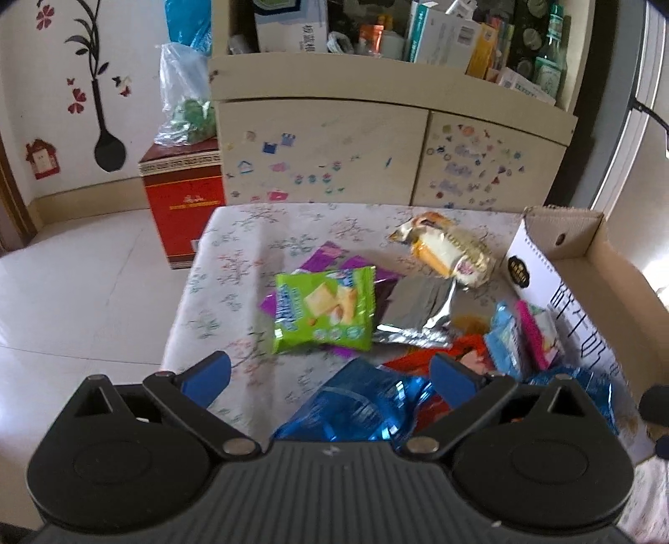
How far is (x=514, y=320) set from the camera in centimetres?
22.5

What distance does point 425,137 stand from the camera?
374 mm

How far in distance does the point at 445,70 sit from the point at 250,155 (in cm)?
27.6

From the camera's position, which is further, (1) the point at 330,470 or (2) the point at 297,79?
(2) the point at 297,79

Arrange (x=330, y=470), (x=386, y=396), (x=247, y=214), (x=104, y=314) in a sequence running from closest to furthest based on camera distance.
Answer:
(x=330, y=470) < (x=386, y=396) < (x=247, y=214) < (x=104, y=314)

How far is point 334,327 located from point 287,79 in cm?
28.3

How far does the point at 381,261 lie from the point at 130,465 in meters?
0.322

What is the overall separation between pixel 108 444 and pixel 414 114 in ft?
1.370

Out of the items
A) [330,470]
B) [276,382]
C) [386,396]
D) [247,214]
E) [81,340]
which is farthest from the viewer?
[81,340]

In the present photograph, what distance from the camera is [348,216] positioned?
1.359 feet

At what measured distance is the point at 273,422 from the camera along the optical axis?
8.09 inches

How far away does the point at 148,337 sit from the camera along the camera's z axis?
1.873ft

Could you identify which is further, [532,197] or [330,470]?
[532,197]

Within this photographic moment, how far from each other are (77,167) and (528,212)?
3.976 feet

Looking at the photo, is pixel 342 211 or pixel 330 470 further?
pixel 342 211

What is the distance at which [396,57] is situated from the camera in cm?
31.5

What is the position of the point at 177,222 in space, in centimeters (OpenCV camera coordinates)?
(-33.8, -12.7, 62.2)

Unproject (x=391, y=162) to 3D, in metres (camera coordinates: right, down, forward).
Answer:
(0.081, -0.159, 0.395)

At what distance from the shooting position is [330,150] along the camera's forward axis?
14.88 inches

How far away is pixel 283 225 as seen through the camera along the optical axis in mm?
390

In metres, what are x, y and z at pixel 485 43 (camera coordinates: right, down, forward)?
(0.212, -0.324, 0.295)

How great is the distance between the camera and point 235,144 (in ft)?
1.175

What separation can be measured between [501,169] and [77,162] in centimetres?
118.5
